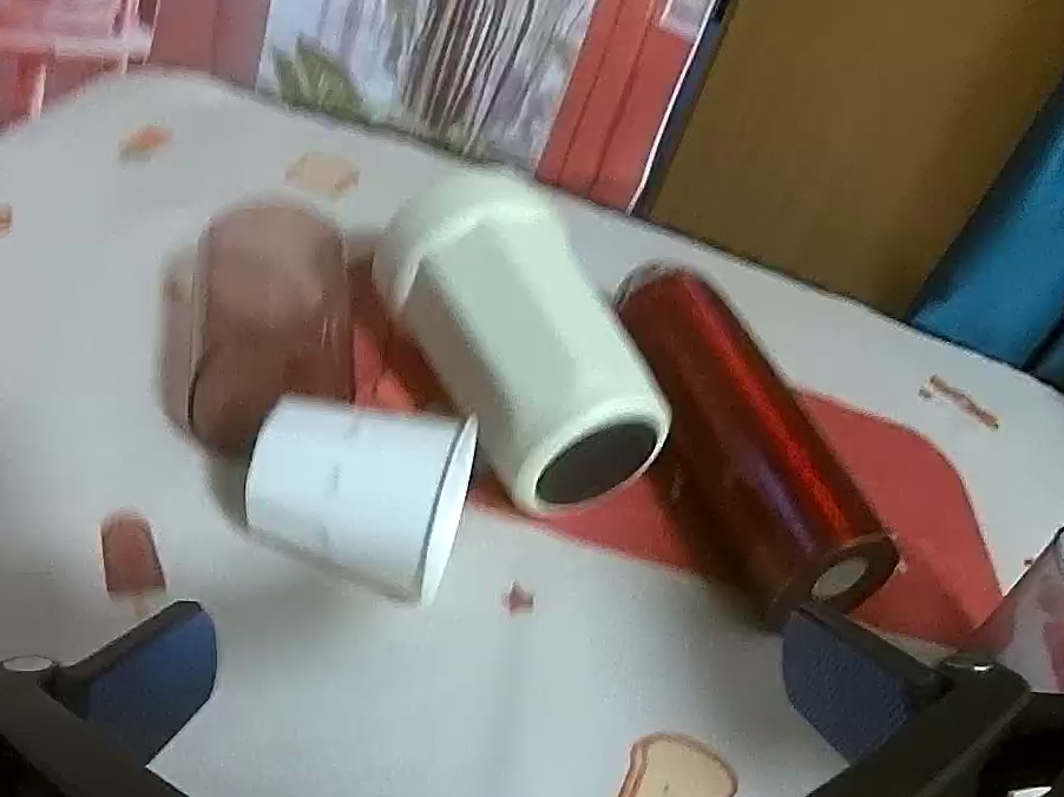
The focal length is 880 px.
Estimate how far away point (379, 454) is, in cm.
27.8
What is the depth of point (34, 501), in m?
0.283
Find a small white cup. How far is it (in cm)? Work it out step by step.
Position in the image: (358, 488)
Edges: (340, 570), (372, 409)
Span in the image = sqrt((372 - 340)^2 + (570 - 409)^2) = 164 px
Physical span: about 5.5 cm
Depth = focal length * physical span / span in the image = 880 * 5.5 / 164 = 29.5 cm
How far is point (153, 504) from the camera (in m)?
0.301
